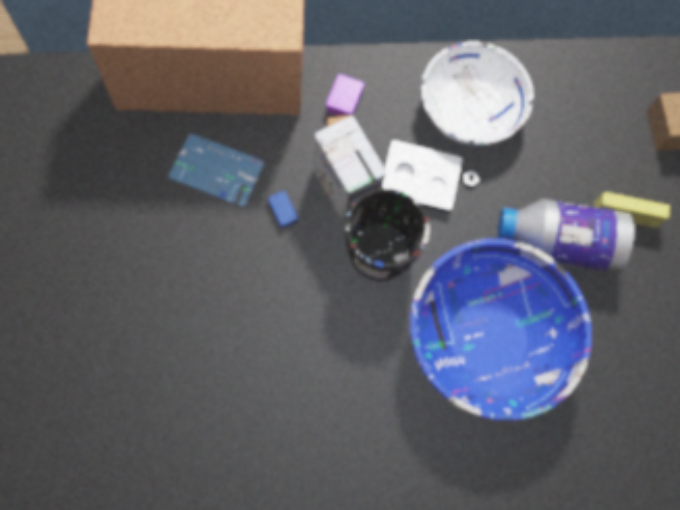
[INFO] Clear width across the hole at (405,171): 0.9in
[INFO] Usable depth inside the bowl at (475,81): 1.4in
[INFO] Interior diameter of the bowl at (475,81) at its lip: 4.4in
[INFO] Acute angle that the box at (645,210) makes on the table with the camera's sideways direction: 12°
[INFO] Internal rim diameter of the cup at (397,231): 2.8in
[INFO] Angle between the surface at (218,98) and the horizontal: 90°
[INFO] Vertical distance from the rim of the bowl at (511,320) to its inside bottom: 2.3in
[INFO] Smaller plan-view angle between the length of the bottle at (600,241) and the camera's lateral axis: 9°
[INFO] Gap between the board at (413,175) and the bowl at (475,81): 0.6in
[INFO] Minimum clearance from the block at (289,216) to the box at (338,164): 1.5in
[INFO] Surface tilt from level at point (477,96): 0°
